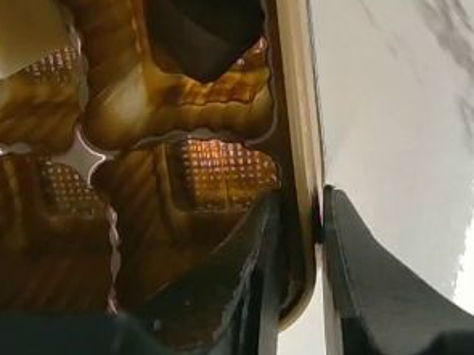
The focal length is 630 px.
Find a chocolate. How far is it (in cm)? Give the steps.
Pixel: (206, 21)
Edges: (148, 14), (254, 43)
Size in the image = √((254 − 148)² + (43 − 14)²) = 110 px
Physical size ≈ 2.9 cm
Depth = focal length × physical size ÷ size in the image = 630 × 2.9 ÷ 110 = 16.6 cm
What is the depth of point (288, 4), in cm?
13.2
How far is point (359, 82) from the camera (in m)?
0.184
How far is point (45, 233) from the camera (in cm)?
17.2
